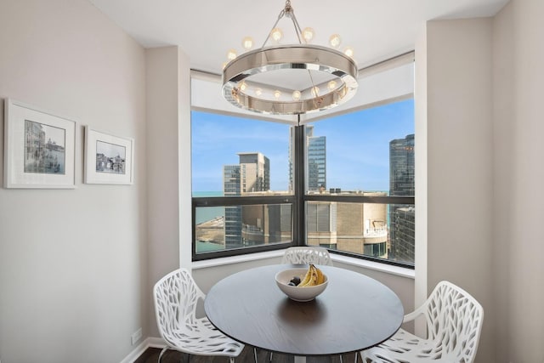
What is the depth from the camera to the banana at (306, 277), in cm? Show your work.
Opposite edges: (309, 269), (299, 286)
Actual size across the view: about 11.7 cm
Size in pixels = sqrt((309 - 299)^2 + (286 - 269)^2) = 20 px
Focal length: about 270 px
Depth = focal length * actual size / size in pixels = 270 * 11.7 / 20 = 157.9 cm
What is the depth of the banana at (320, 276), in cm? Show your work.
Opposite edges: (317, 267), (319, 284)
Actual size across the view: about 10.0 cm
Size in pixels = sqrt((319 - 317)^2 + (284 - 267)^2) = 17 px
Depth = focal length * actual size / size in pixels = 270 * 10.0 / 17 = 158.8 cm
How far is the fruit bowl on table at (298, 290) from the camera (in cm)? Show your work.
Opposite edges: (275, 283), (328, 283)
Actual size across the view: about 28.4 cm
Size in pixels = 328 - 275 = 53 px
Depth = focal length * actual size / size in pixels = 270 * 28.4 / 53 = 144.7 cm
